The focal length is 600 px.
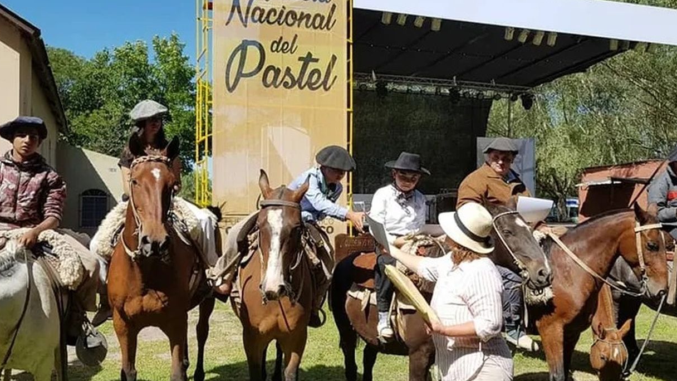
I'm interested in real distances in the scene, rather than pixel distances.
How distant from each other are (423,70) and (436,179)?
156 inches

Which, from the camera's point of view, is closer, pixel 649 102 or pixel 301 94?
pixel 301 94

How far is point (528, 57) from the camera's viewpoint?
57.9ft

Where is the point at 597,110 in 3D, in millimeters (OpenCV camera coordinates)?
(10183, -3168, 23491)

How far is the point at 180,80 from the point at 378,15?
28.7 m

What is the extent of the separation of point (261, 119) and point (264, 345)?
7408 mm

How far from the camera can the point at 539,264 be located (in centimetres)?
474

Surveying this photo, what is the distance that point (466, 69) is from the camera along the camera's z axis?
19426mm

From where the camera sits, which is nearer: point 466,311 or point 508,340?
point 466,311

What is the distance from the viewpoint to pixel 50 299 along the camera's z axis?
446cm

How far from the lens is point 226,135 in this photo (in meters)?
11.4

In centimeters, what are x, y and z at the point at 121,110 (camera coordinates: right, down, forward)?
(-1483, -549, 4070)

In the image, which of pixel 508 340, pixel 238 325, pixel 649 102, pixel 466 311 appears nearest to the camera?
pixel 466 311

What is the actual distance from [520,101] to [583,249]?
21.9 meters

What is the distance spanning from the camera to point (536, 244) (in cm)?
487

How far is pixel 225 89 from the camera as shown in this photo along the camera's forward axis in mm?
11299

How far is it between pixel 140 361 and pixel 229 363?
1.14 metres

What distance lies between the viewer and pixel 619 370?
235 inches

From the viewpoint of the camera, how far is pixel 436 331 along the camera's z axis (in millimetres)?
3334

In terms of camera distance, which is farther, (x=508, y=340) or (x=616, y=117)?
(x=616, y=117)

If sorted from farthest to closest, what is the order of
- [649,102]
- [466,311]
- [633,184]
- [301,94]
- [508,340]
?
[649,102]
[633,184]
[301,94]
[508,340]
[466,311]

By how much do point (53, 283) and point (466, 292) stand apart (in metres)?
3.25

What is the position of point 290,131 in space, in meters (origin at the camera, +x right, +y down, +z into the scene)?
(-0.95, -1.18, 11.90)
